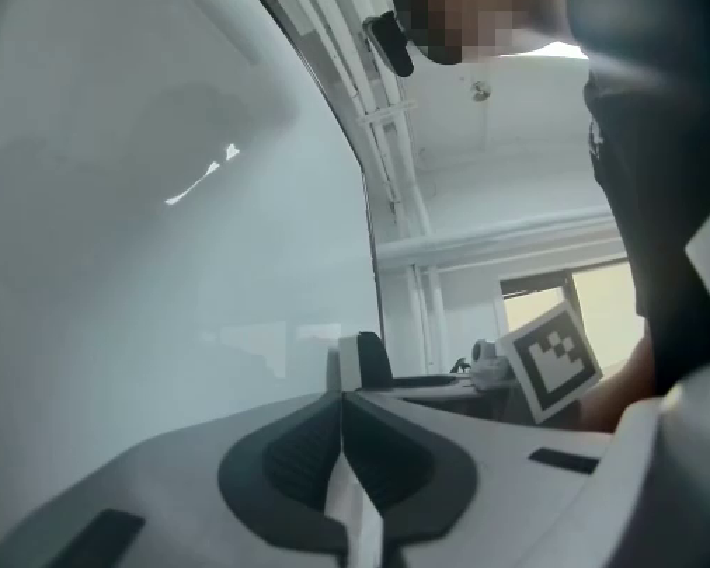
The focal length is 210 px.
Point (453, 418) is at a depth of 2.8 in.
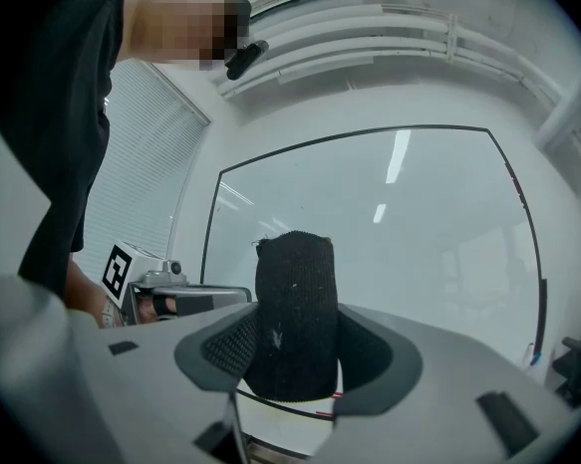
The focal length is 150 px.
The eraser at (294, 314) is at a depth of 3.5 in.
